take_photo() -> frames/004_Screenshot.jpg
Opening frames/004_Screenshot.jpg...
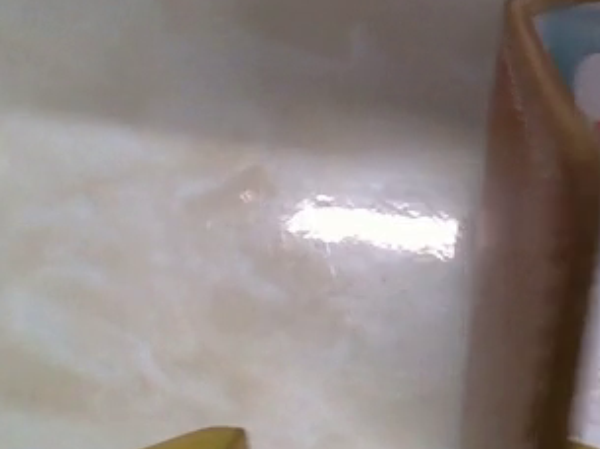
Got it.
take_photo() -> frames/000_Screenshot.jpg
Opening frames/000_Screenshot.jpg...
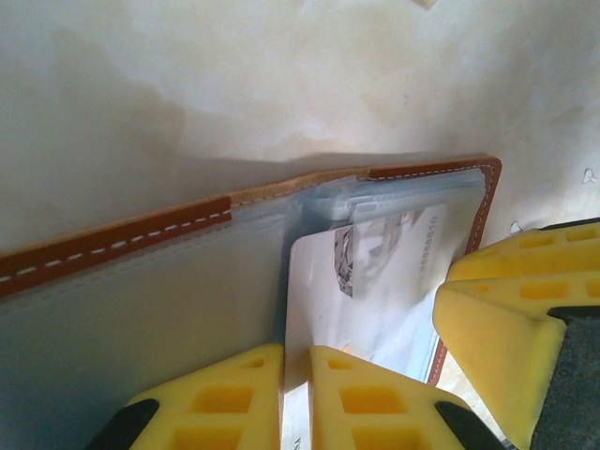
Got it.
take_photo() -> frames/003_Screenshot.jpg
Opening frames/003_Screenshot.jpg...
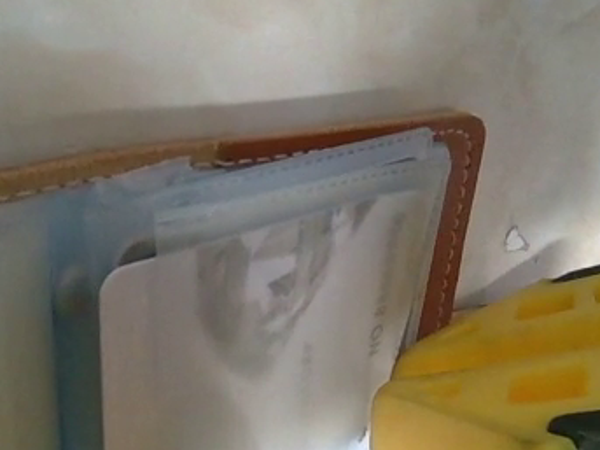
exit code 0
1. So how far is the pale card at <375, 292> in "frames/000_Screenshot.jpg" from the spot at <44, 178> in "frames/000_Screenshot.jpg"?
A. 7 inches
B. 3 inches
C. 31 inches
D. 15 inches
B. 3 inches
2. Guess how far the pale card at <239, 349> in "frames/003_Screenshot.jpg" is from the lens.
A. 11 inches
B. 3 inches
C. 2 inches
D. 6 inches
B. 3 inches
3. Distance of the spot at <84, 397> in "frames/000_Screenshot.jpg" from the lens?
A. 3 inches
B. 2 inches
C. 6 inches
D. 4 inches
A. 3 inches
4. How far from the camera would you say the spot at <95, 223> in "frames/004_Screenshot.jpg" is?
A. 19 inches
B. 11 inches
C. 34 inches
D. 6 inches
D. 6 inches
